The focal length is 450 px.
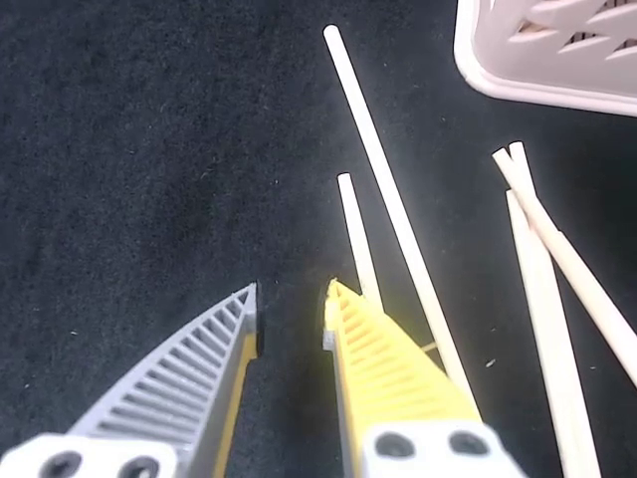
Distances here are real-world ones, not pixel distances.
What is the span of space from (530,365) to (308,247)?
8.4 cm

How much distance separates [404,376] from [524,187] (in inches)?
4.00

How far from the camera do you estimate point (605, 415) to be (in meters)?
0.148

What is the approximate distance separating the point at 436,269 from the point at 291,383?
2.47 inches

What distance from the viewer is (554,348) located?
0.497ft

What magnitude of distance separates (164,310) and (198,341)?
0.161ft

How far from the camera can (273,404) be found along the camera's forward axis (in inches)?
5.85

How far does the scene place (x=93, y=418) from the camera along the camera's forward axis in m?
0.084

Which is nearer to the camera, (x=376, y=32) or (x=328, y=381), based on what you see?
(x=328, y=381)

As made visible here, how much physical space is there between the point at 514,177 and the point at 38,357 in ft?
0.574

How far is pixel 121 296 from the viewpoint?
155 mm

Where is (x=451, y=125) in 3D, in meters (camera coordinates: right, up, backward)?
(0.053, 0.039, -0.166)

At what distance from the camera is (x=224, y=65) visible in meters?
0.172

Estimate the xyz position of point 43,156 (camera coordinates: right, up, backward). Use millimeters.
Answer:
(-96, 28, -165)

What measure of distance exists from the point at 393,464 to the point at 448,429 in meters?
0.011

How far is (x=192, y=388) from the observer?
9.5cm

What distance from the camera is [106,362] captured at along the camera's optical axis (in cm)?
15.1

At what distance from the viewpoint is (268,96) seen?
0.169 metres

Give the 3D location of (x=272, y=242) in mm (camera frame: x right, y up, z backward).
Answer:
(-12, -3, -159)
